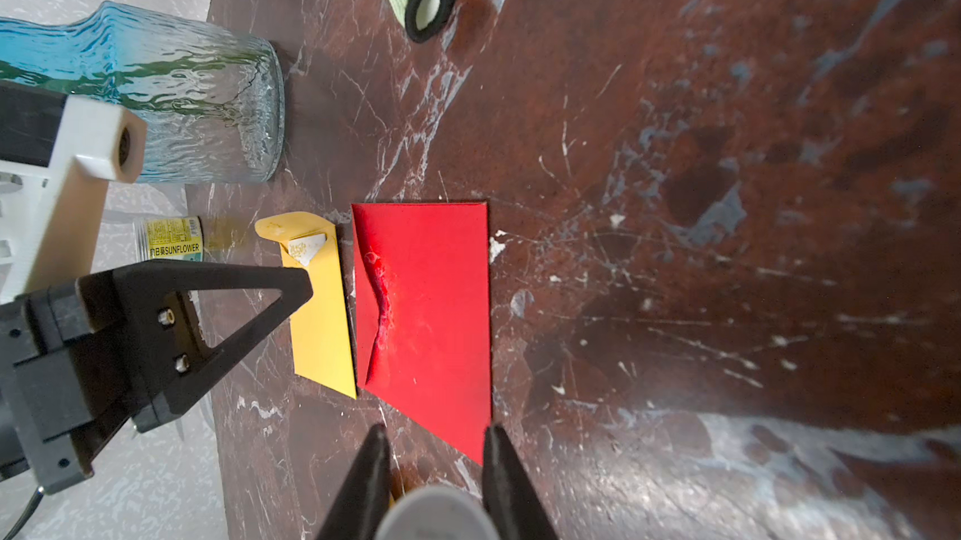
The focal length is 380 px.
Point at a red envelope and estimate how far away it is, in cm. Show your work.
Pixel: (421, 245)
Edges: (419, 204), (425, 427)
Size in the image = √((425 − 419)² + (427 − 204)²) = 223 px
Real size ≈ 10.9 cm
Distance from the camera = focal length × real size ÷ size in the image = 380 × 10.9 ÷ 223 = 18.6 cm
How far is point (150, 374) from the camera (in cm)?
16.5
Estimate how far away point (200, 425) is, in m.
0.680
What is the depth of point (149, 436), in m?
0.639
